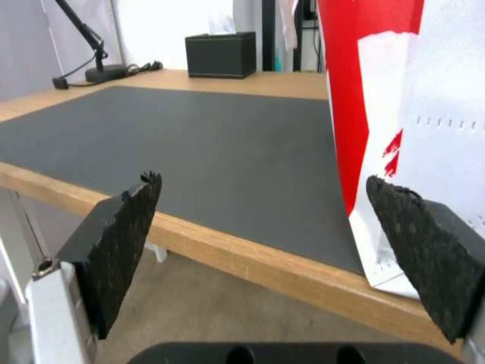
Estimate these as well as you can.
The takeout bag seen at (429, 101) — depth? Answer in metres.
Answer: ~0.163 metres
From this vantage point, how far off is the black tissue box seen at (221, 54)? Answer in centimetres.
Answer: ~76.1 centimetres
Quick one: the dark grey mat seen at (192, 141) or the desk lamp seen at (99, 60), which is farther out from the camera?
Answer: the desk lamp
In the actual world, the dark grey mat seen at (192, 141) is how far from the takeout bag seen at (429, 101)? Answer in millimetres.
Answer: ~352 millimetres
